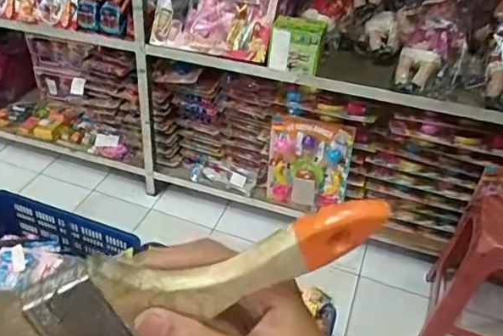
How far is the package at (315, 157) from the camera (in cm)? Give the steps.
Endpoints: (310, 119), (310, 210)
True span ≈ 33.7 cm
Span in the image = 210 - 119 = 91 px
Focal length ≈ 490 px
Depth = focal length × true span / span in the image = 490 × 33.7 / 91 = 181.5 cm
